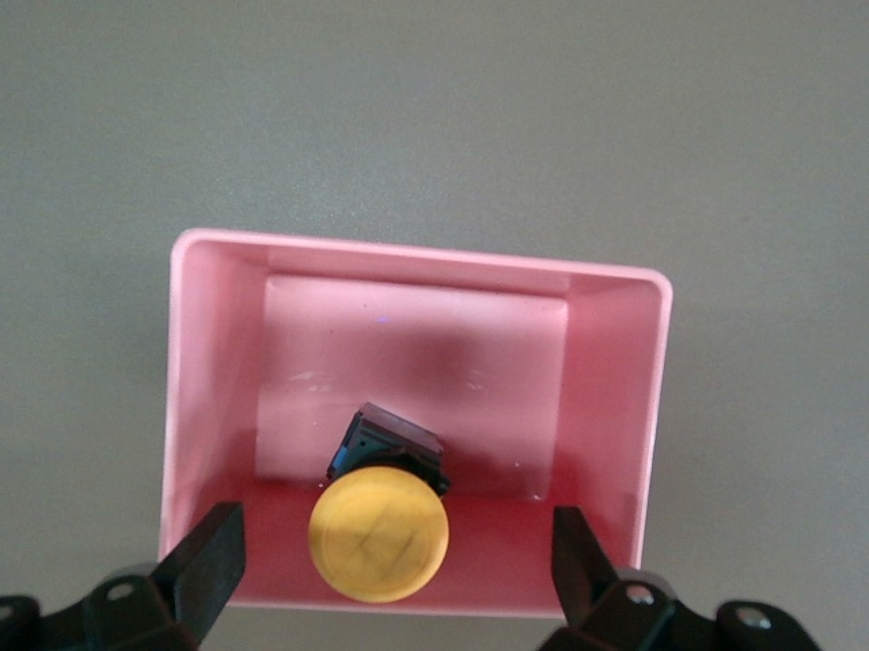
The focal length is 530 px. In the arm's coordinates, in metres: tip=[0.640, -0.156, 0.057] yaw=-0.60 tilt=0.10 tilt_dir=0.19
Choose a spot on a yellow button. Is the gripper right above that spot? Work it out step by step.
Yellow button: at (378, 529)
Spot straight below the gripper: (403, 518)
Error right in the picture ≈ -0.007 m
Error up in the picture ≈ 0.006 m (measured in the arm's xy plane; from this camera angle, the point appears below the landing spot)
Picture right, in the arm's axes = (cos(yaw), sin(yaw)) = (cos(-0.60), sin(-0.60)) = (0.825, -0.565)
Picture up, in the arm's axes = (-sin(yaw), cos(yaw)) = (0.565, 0.825)
Move = error right × picture right + error up × picture up = -0.007 × (0.825, -0.565) + 0.006 × (0.565, 0.825) = (-0.002, 0.009) m
Goal = tip + move = (0.640, -0.156) + (-0.002, 0.009) = (0.638, -0.147) m
Distance to move = √((-0.002)² + 0.009²) = 0.009 m
Lined up (within 0.02 m)? 0.009 < 0.02, so yes
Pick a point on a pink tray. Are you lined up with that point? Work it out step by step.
Pink tray: at (526, 360)
Spot straight below the gripper: (403, 518)
Error right in the picture ≈ 0.055 m
Error up in the picture ≈ 0.042 m
Picture right, in the arm's axes = (cos(yaw), sin(yaw)) = (cos(-0.60), sin(-0.60)) = (0.825, -0.565)
Picture up, in the arm's axes = (-sin(yaw), cos(yaw)) = (0.565, 0.825)
Move = error right × picture right + error up × picture up = 0.055 × (0.825, -0.565) + 0.042 × (0.565, 0.825) = (0.069, 0.004) m
Goal = tip + move = (0.640, -0.156) + (0.069, 0.004) = (0.709, -0.152) m
Distance to move = √(0.069² + 0.004²) = 0.069 m
Lined up (within 0.02 m)? 0.069 ≥ 0.02, so no
